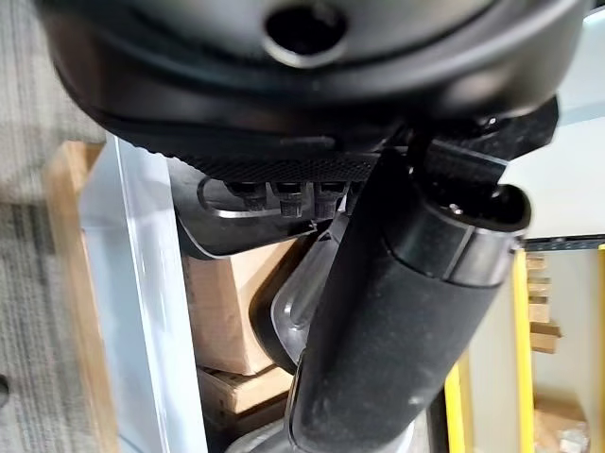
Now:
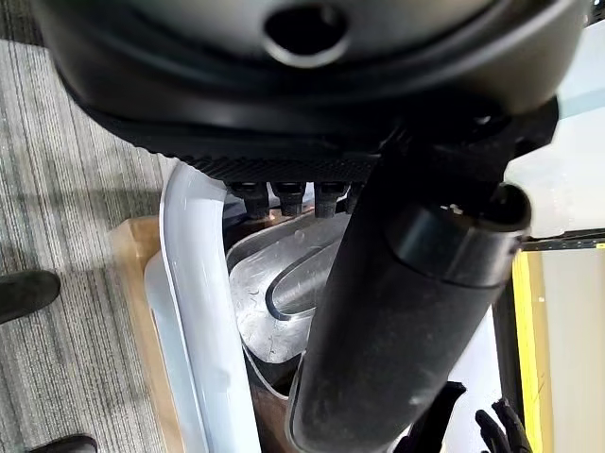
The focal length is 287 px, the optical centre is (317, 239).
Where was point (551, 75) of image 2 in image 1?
on the gripper
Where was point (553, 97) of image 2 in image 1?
on the gripper
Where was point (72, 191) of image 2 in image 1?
[6, 122]
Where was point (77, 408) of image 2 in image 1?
out of view
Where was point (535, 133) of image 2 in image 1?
on the gripper
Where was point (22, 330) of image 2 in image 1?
out of view
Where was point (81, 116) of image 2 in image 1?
[26, 50]
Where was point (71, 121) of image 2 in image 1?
[15, 52]
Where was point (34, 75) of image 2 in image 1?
out of view
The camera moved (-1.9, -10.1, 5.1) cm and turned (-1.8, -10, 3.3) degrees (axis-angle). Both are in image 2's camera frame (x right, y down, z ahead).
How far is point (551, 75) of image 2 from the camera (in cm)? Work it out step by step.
Match in image 1: it moves with the camera, so can't triangulate
Estimated depth ≈ 5.0 cm
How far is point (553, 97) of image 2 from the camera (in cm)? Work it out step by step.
Match in image 1: it moves with the camera, so can't triangulate
Estimated depth ≈ 5.6 cm
